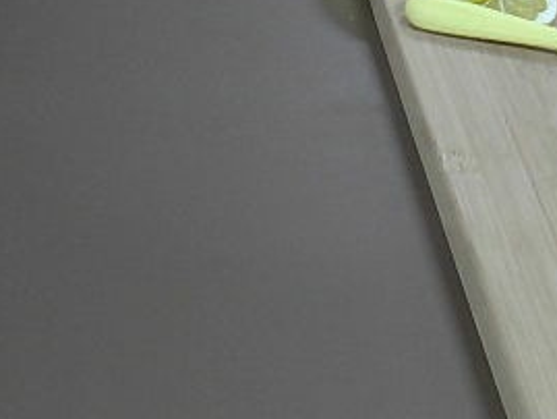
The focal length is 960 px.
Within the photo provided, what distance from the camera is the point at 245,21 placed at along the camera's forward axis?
19.21 inches

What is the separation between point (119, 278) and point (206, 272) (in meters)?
0.034

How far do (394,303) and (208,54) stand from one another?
0.523 feet

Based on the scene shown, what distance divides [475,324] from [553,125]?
0.118 meters

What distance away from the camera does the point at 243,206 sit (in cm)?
41.1

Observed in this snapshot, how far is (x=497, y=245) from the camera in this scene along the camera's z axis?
0.396 m

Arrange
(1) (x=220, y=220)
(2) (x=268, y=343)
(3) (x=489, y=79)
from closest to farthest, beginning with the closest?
(2) (x=268, y=343) < (1) (x=220, y=220) < (3) (x=489, y=79)

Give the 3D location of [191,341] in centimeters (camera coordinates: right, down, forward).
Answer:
(-3.3, 5.0, 36.5)

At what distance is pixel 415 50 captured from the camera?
18.43 inches

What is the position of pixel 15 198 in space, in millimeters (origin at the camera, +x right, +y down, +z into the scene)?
(-105, -4, 396)

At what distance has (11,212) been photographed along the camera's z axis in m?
0.391

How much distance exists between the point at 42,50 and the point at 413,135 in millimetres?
176

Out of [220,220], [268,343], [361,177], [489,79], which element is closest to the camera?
[268,343]

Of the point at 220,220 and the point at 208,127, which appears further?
the point at 208,127

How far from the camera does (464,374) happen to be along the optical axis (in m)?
0.373

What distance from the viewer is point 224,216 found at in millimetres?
406

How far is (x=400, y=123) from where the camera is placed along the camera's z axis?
0.459 metres

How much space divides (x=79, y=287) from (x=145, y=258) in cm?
2.9

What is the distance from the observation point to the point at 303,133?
444 millimetres

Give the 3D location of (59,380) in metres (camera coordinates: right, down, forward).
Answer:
(-0.078, 0.061, 0.347)

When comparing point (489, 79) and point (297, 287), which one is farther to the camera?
point (489, 79)

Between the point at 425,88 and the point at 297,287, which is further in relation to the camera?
the point at 425,88
